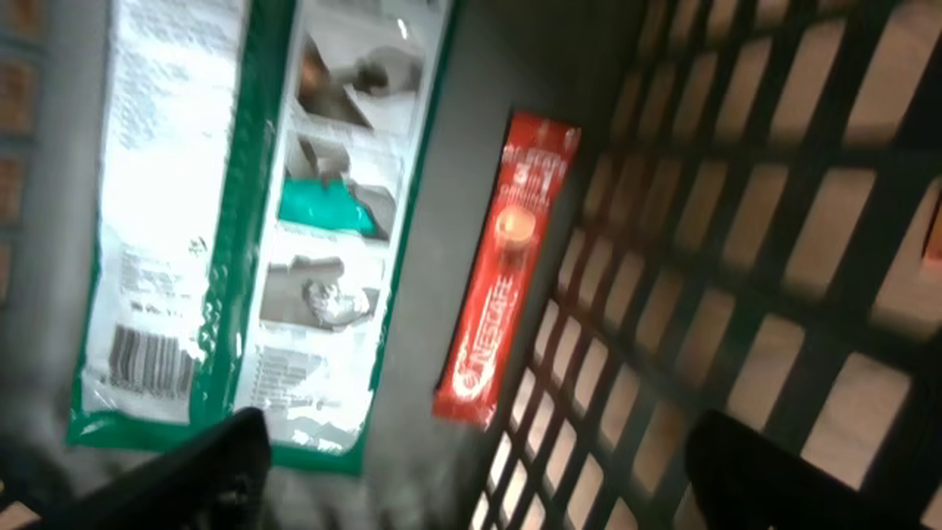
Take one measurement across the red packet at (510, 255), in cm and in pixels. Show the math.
Actual size ≈ 16.0 cm
Endpoints: (464, 422), (547, 121)
Size in pixels = √((547 - 464)² + (422 - 121)²) = 312 px
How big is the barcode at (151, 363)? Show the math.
Actual size ≈ 3.8 cm
Endpoints: (111, 355), (193, 373)
Size in pixels = √((193 - 111)² + (373 - 355)²) = 84 px
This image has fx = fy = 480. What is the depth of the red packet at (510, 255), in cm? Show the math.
Distance = focal length · actual size / size in pixels = 480 · 16.0 / 312 = 24.6 cm
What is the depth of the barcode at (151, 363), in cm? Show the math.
Distance = focal length · actual size / size in pixels = 480 · 3.8 / 84 = 21.7 cm
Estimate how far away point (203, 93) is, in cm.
20.1
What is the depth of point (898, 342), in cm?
9.3
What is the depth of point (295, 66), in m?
0.203
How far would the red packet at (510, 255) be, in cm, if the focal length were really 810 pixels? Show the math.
Distance = focal length · actual size / size in pixels = 810 · 16.0 / 312 = 41.5 cm
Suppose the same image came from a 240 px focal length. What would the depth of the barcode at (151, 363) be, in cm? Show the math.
Distance = focal length · actual size / size in pixels = 240 · 3.8 / 84 = 10.9 cm
